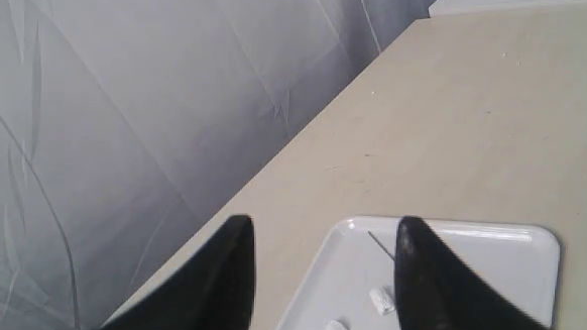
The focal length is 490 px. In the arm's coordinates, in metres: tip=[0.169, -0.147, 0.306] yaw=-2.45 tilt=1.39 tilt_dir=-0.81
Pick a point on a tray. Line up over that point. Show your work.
Tray: pixel (516, 256)
Where the gripper would land: below the image
Offset right in the image: about 0.077 m
Offset up in the image: about 0.264 m
Image right, in the arm's axes = (cos(yaw), sin(yaw)) = (cos(-2.45), sin(-2.45)) = (-0.770, -0.638)
Image up, in the arm's axes = (-sin(yaw), cos(yaw)) = (0.638, -0.770)
Move = offset right * image right + offset up * image up = 0.077 * (-0.770, -0.638) + 0.264 * (0.638, -0.770) = (0.109, -0.252) m
Target = tip + move = (0.169, -0.147) + (0.109, -0.252) = (0.278, -0.399) m
Length of the move = sqrt(0.109^2 + (-0.252)^2) = 0.275 m
Lined up to begin with (within 0.02 m)? 0.275 >= 0.02, so no
